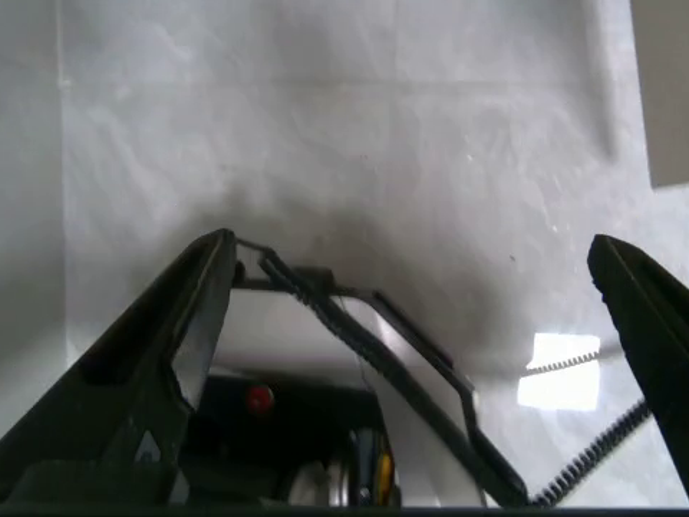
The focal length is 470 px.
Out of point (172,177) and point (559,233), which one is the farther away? Point (172,177).
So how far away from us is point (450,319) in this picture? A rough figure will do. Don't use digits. Twenty-eight inches.
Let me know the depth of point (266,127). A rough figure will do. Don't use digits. Twenty-nine inches.
